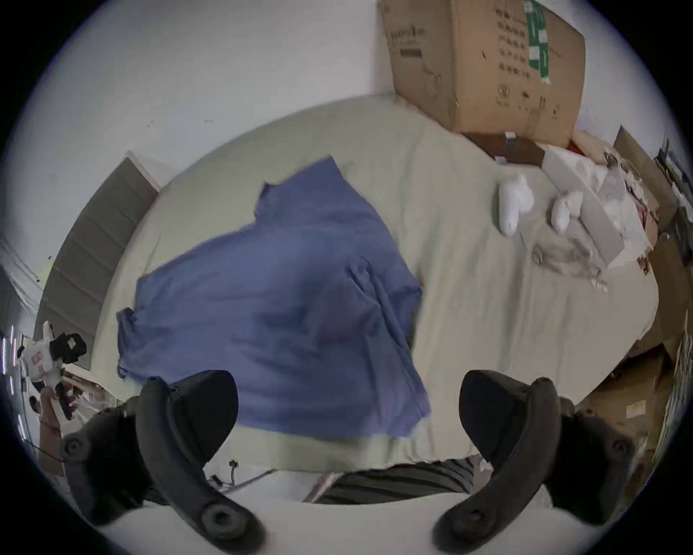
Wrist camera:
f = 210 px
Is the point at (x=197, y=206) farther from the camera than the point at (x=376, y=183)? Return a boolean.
True
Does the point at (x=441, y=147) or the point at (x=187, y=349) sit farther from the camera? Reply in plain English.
The point at (x=441, y=147), it's more distant.
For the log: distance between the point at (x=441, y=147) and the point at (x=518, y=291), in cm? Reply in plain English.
Best guess: 35.7 centimetres.
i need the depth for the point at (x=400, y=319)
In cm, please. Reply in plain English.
Its depth is about 22.1 centimetres.
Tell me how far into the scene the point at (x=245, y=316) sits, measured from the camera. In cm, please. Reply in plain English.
I'd estimate 25.7 centimetres.
